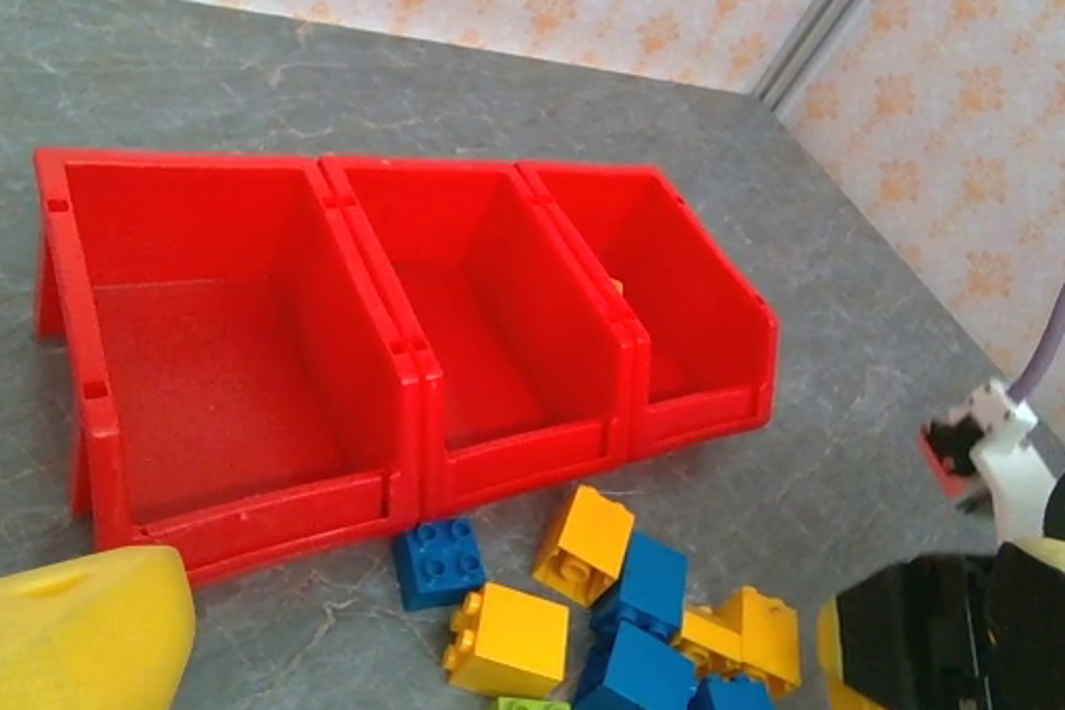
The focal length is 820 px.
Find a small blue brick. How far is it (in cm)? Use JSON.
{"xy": [439, 559], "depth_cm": 34.7}
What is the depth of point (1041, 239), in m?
0.786
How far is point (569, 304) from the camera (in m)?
0.441
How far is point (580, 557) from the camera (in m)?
0.367
